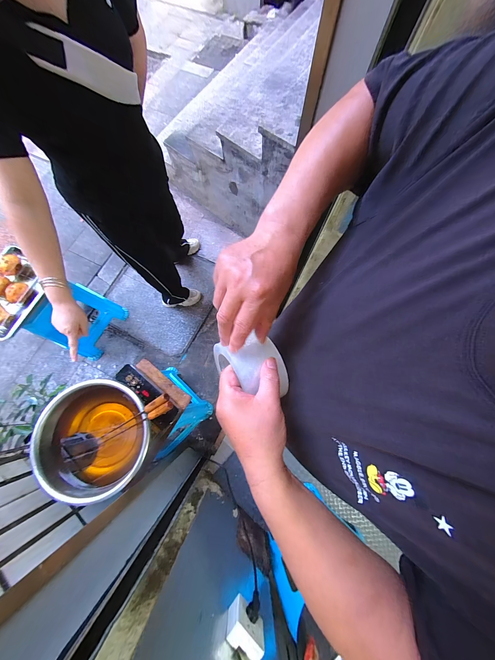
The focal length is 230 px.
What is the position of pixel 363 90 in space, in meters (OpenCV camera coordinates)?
(0.127, -0.263, 0.252)

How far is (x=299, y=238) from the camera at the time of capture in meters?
0.26

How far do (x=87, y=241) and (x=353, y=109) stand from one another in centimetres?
193.0

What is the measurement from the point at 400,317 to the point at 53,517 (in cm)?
104.7

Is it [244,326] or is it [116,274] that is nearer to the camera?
[244,326]

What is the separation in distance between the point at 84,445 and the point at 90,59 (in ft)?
4.13

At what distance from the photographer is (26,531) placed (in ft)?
2.04

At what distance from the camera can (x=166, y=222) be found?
108.7 cm

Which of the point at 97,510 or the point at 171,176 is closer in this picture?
the point at 97,510

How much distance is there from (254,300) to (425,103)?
238 mm

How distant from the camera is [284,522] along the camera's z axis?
22.8 centimetres

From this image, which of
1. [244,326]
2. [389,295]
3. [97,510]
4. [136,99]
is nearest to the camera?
[389,295]

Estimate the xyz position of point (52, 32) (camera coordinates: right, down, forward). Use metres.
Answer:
(-0.358, -0.544, 0.420)

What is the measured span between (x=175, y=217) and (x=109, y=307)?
681mm

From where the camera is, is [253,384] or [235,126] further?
[235,126]

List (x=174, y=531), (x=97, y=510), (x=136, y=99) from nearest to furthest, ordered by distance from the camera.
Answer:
(x=136, y=99)
(x=174, y=531)
(x=97, y=510)

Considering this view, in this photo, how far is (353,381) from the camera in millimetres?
224

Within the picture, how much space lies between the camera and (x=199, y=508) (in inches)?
36.96

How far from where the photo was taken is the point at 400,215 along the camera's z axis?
21.7 cm

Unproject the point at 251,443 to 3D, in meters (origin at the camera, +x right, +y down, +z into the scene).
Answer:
(0.004, 0.118, 0.237)

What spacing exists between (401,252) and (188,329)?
1.37 m

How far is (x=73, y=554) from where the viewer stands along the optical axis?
1.417 ft

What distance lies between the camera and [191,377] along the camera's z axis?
1.40 metres
